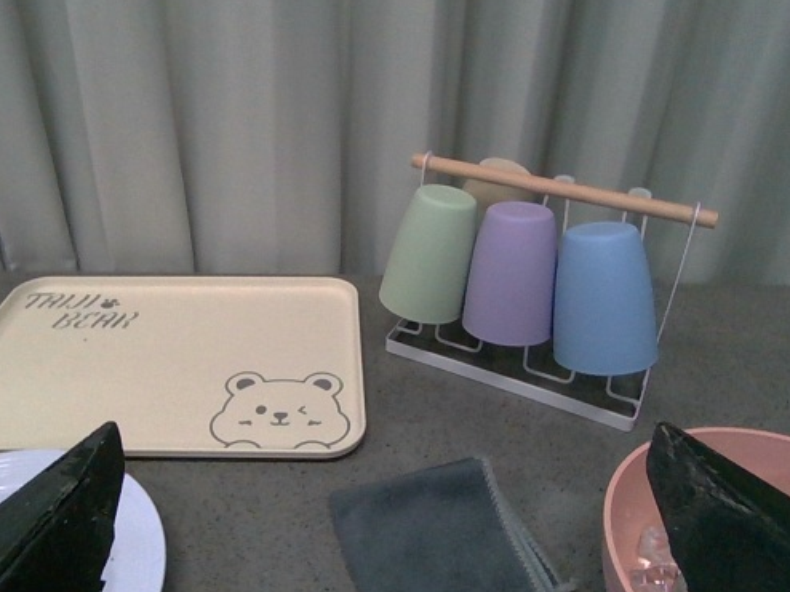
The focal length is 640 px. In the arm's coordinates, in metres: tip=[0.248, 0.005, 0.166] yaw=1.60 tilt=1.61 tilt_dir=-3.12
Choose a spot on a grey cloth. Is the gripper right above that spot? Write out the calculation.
Grey cloth: at (450, 572)
Going straight down, the gripper lands: below the image
Offset right in the image ~ 0.070 m
Offset up in the image ~ 0.198 m
Image right, in the arm's axes = (cos(yaw), sin(yaw)) = (cos(1.60), sin(1.60)) = (-0.029, 1.000)
Image up, in the arm's axes = (-sin(yaw), cos(yaw)) = (-1.000, -0.029)
Move = offset right * image right + offset up * image up = 0.070 * (-0.029, 1.000) + 0.198 * (-1.000, -0.029) = (-0.200, 0.064) m
New position = tip + move = (0.248, 0.005) + (-0.200, 0.064) = (0.048, 0.069) m
Distance to move = sqrt((-0.200)**2 + 0.064**2) = 0.210 m
Lined up (within 0.02 m)? 0.210 >= 0.02, so no
